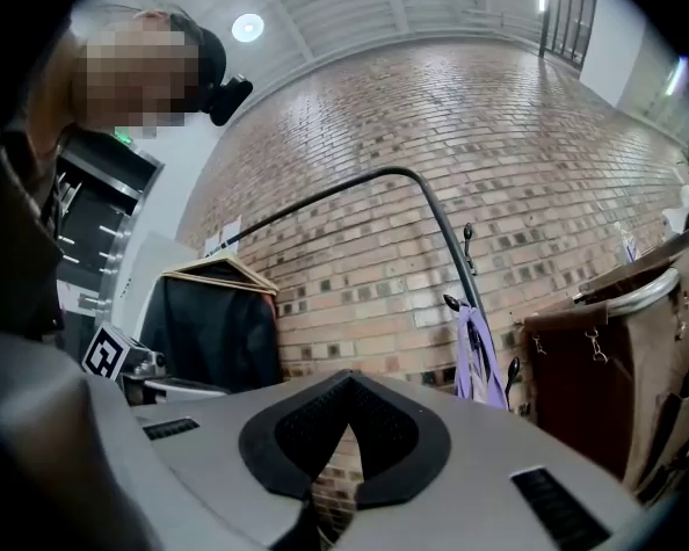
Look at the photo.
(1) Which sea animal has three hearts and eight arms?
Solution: An octopus
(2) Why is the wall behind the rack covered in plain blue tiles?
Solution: It isn't tiled in blue; the wall behind the rack is made of tan and brownish bricks.
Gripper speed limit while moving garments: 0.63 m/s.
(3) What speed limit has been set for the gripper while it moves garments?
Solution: The gripper's speed limit is 0.63 m/s.
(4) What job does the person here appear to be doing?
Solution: They seem to be handling clothes on hangers at a garment rack.
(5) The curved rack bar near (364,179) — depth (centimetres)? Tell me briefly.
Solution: From the lens, the curved rack bar near (364,179) is about 49.8 cm away.
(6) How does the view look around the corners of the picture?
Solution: Dark and curved, like a fisheye lens
